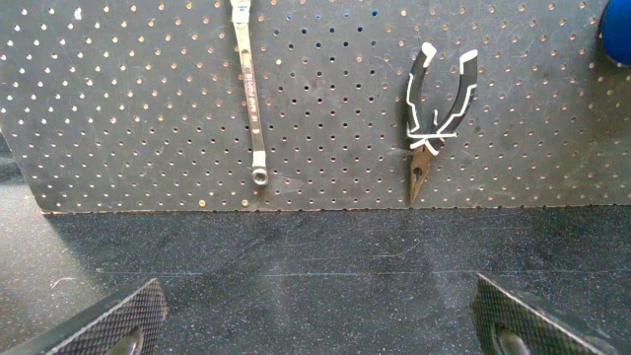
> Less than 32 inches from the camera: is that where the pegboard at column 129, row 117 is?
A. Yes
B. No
A
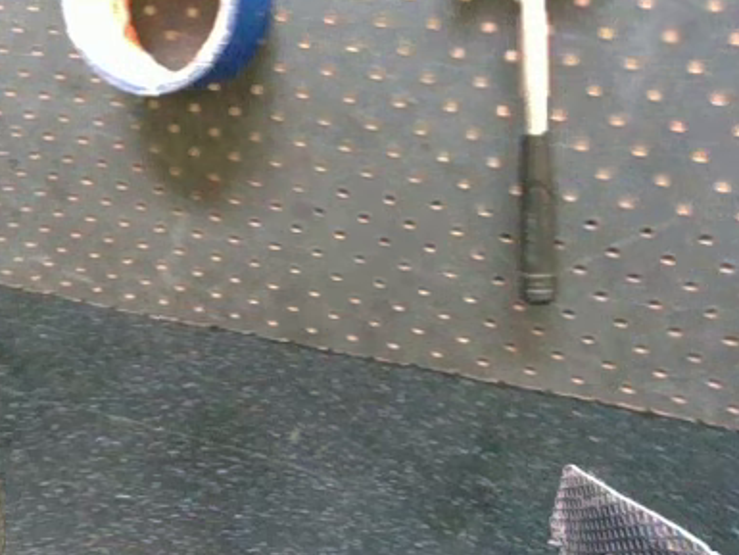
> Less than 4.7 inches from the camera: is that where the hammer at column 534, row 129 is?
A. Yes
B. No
B
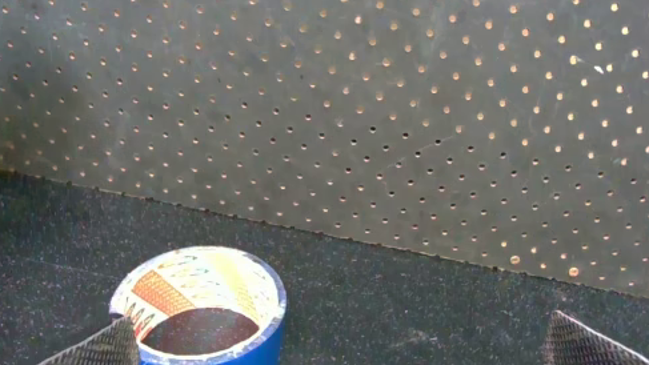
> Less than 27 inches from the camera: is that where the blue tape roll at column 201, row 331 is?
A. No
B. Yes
B
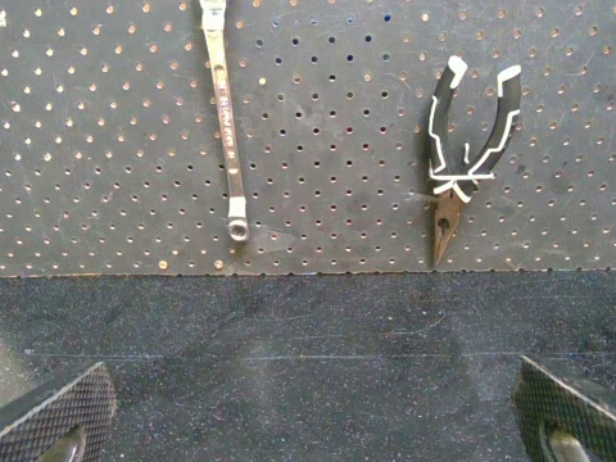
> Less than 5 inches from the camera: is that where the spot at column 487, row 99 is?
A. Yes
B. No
B
